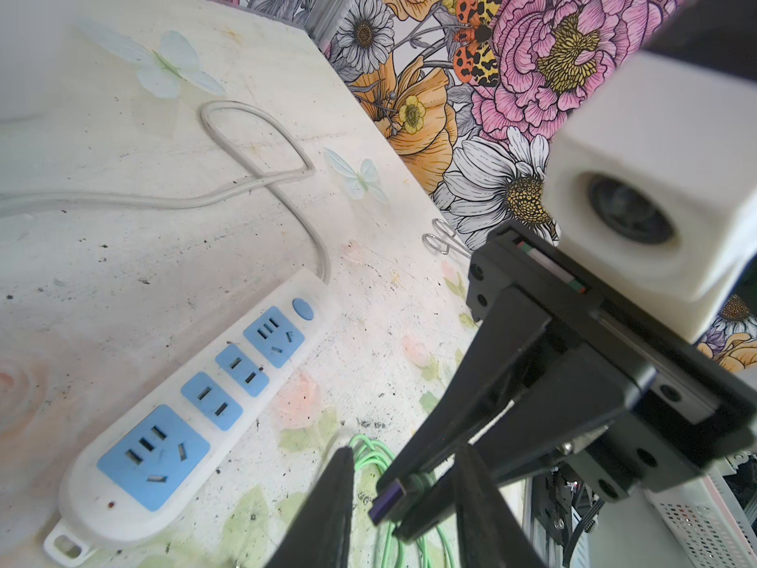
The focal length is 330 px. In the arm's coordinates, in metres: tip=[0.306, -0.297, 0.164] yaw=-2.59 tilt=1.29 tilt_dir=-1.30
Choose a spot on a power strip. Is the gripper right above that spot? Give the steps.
Power strip: pixel (195, 407)
Going straight down, the gripper lands at: (213, 522)
Gap right in the image ≈ -0.034 m
Gap up in the image ≈ 0.046 m
Image right, in the arm's axes = (cos(yaw), sin(yaw)) = (cos(-2.59), sin(-2.59)) = (-0.852, -0.524)
Image up, in the arm's axes = (-sin(yaw), cos(yaw)) = (0.524, -0.852)
Move = gap right × image right + gap up × image up = -0.034 × (-0.852, -0.524) + 0.046 × (0.524, -0.852) = (0.053, -0.021) m
Goal = tip + move = (0.306, -0.297) + (0.053, -0.021) = (0.359, -0.318) m
Distance to move = √(0.053² + (-0.021)²) = 0.057 m
Lined up (within 0.02 m)? 0.057 ≥ 0.02, so no
